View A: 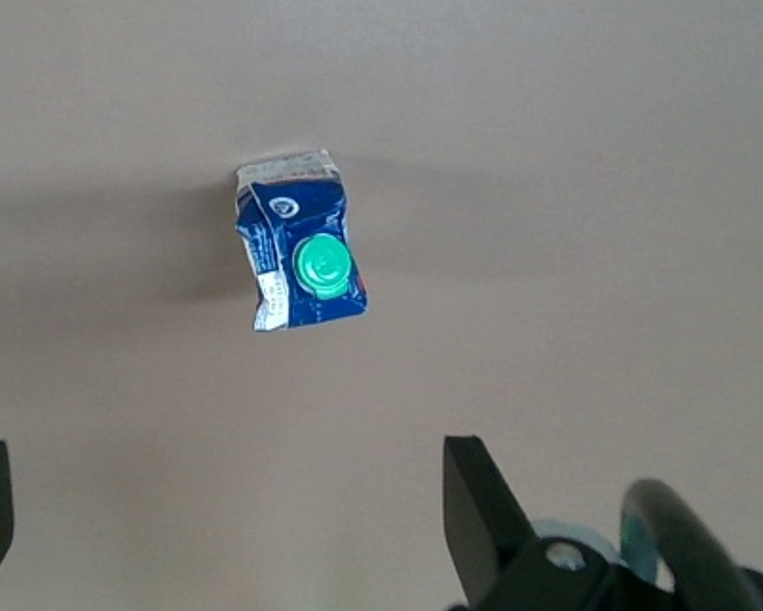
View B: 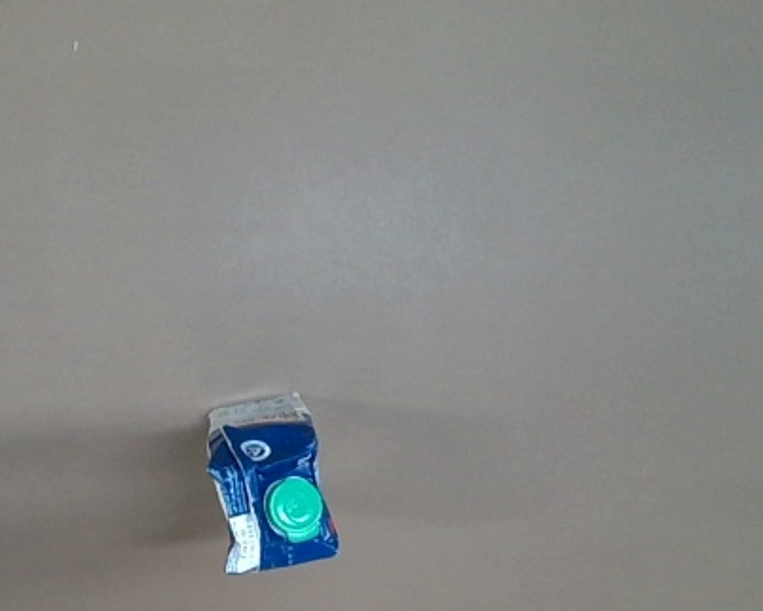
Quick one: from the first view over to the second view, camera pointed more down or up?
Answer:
up
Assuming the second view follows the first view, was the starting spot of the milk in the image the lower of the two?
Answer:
no
